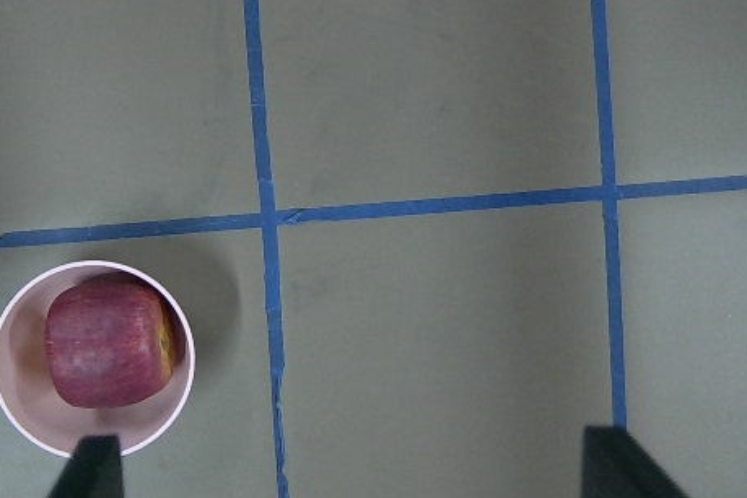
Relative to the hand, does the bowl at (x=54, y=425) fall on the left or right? From the hand's current position, the bowl at (x=54, y=425) is to the left.
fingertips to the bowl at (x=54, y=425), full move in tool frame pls In the end effector's own frame, reaching the bowl at (x=54, y=425) takes a move of 0.162 m to the left, 0.129 m down and 0.297 m forward.
